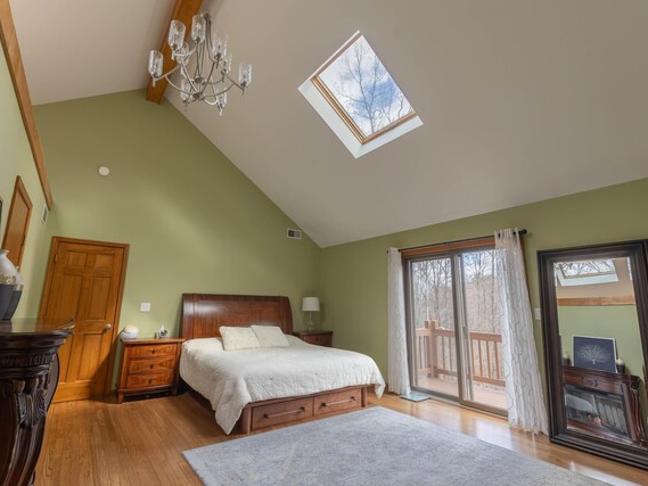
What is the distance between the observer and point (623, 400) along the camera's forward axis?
2865 millimetres

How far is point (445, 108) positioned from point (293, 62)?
1657 millimetres

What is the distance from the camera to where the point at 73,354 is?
4114 millimetres

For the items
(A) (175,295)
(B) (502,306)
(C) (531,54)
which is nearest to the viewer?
(C) (531,54)

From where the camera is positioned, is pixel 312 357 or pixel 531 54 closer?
pixel 531 54

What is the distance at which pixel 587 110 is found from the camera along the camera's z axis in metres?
2.71

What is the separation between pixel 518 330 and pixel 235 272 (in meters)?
3.94

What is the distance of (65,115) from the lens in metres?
4.36

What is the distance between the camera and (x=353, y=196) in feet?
15.7

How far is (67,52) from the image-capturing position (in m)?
3.38

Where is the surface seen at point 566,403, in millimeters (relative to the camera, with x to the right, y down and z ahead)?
(2214, 1467, 3156)

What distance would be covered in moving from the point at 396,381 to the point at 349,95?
367 centimetres

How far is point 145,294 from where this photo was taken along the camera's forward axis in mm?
4631

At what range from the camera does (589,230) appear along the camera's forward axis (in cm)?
318

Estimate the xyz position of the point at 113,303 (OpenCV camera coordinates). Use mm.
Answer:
(-2716, 778, 4402)

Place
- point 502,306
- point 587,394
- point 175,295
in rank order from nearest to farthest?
1. point 587,394
2. point 502,306
3. point 175,295

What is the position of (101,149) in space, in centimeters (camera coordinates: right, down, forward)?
(-297, -125, 457)

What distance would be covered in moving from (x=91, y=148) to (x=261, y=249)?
2738 millimetres

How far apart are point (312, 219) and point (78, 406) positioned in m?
3.95

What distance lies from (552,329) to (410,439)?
5.62 feet

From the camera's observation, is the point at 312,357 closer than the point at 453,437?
No

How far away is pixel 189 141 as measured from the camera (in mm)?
5334

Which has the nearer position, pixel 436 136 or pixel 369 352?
pixel 436 136
